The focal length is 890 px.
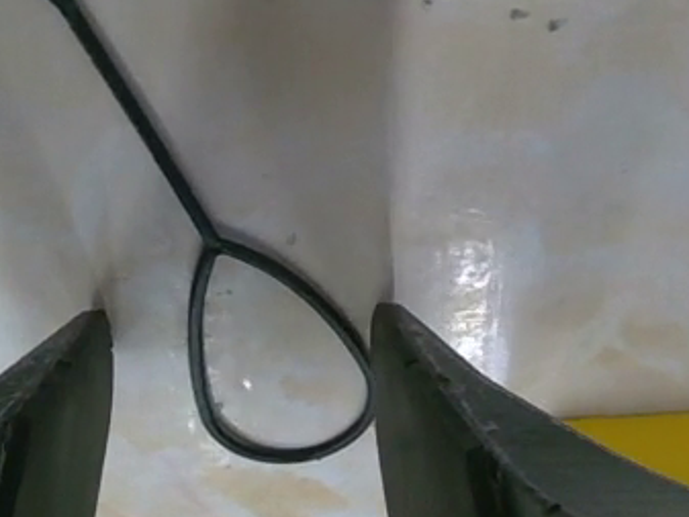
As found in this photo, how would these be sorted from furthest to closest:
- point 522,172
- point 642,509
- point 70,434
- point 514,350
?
point 514,350 → point 522,172 → point 70,434 → point 642,509

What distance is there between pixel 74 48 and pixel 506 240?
0.07 metres

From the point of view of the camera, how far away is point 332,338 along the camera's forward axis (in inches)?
6.11

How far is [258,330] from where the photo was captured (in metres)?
0.15

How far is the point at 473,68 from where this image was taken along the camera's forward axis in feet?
0.41

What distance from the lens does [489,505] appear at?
0.08 m

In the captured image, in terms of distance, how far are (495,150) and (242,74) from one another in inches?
1.57

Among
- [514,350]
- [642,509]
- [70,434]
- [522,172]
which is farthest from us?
[514,350]

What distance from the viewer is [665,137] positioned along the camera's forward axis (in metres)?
0.14

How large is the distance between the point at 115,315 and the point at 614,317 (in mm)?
86

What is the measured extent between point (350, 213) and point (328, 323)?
0.02 m

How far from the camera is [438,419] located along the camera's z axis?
9.7 cm

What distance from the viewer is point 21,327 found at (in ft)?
0.48

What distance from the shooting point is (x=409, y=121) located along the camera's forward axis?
0.13m

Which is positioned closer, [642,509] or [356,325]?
[642,509]

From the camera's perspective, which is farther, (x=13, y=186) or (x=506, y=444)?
(x=13, y=186)

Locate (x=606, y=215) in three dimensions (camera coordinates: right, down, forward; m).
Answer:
(0.041, -0.007, 0.144)

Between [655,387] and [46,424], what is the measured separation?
0.12 metres

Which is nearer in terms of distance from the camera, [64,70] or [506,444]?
[506,444]

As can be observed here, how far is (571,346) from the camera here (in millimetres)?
162

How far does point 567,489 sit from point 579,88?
0.227ft

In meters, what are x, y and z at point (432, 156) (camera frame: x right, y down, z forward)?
(0.013, -0.015, 0.134)

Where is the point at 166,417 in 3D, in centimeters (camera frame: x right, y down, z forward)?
(-3.3, 2.9, 16.4)
